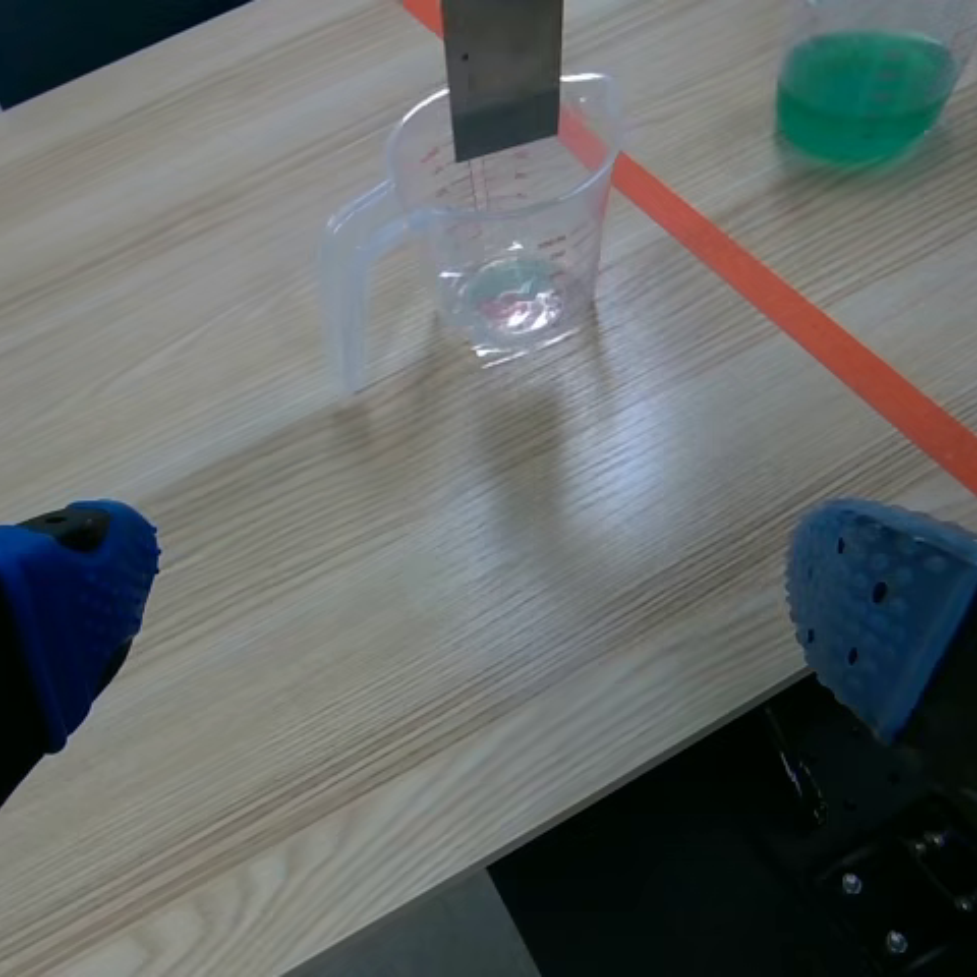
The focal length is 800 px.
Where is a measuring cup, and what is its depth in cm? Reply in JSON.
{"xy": [505, 224], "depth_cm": 29.7}
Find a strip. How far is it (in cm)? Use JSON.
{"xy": [912, 412], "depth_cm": 31.2}
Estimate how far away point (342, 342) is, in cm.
34.1
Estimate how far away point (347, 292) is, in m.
0.32
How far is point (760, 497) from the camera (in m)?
0.30
